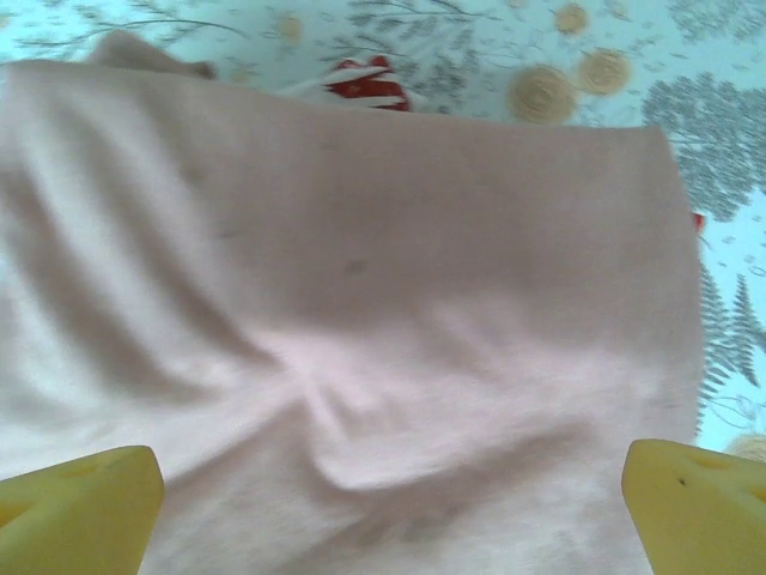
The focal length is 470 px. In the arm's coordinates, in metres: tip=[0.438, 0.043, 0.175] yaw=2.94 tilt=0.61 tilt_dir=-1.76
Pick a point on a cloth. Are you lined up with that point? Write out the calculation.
Cloth: at (389, 336)
Spot straight below the gripper: (392, 428)
Error right in the image ~ 0.000 m
Error up in the image ~ 0.030 m
Image right, in the arm's axes = (cos(yaw), sin(yaw)) = (cos(2.94), sin(2.94)) = (-0.980, 0.200)
Image up, in the arm's axes = (-sin(yaw), cos(yaw)) = (-0.200, -0.980)
Move = error right * image right + error up * image up = 0.000 * (-0.980, 0.200) + 0.030 * (-0.200, -0.980) = (-0.006, -0.029) m
New position = tip + move = (0.438, 0.043) + (-0.006, -0.029) = (0.432, 0.014) m
Length of the move = sqrt((-0.006)**2 + (-0.029)**2) = 0.030 m
Lined up (within 0.02 m)? 0.030 >= 0.02, so no
